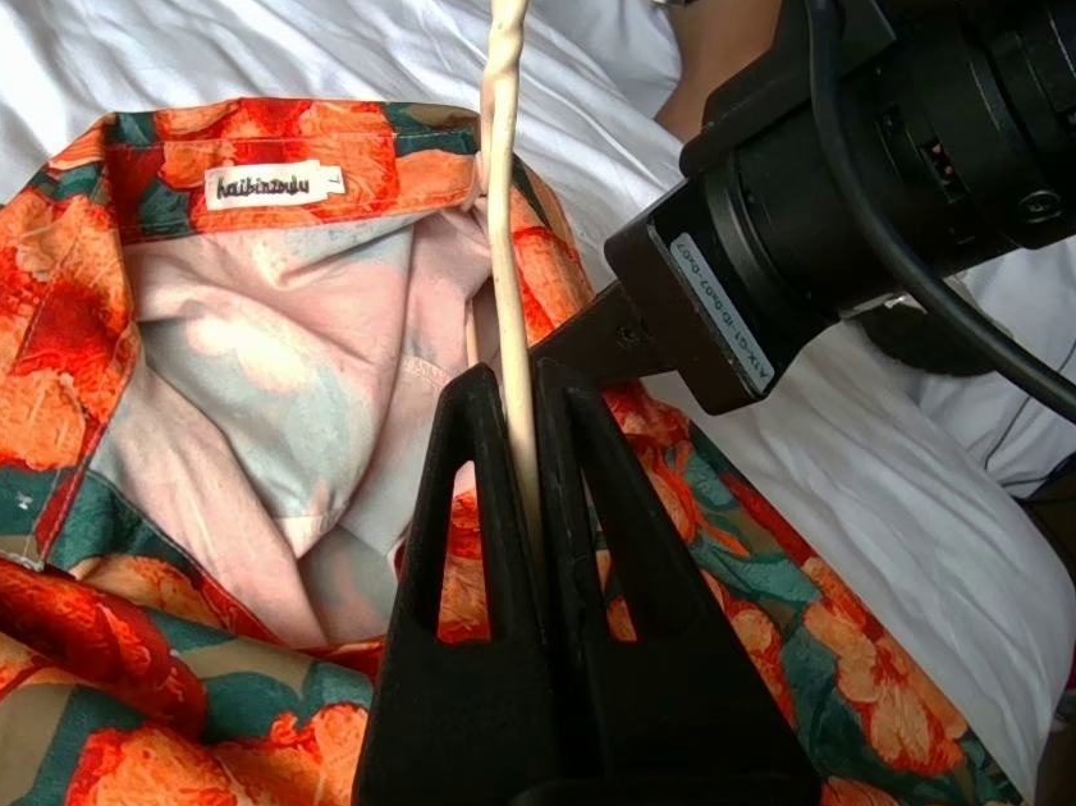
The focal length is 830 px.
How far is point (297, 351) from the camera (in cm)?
28.6
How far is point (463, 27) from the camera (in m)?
0.571
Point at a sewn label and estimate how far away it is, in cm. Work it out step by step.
Position in the image: (274, 183)
Endpoints: (205, 189), (343, 180)
Size in the image = √((343 - 205)² + (189 - 180)²) = 138 px
Physical size ≈ 5.1 cm
Depth = focal length × physical size / size in the image = 830 × 5.1 / 138 = 30.7 cm
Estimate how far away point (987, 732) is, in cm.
41.2
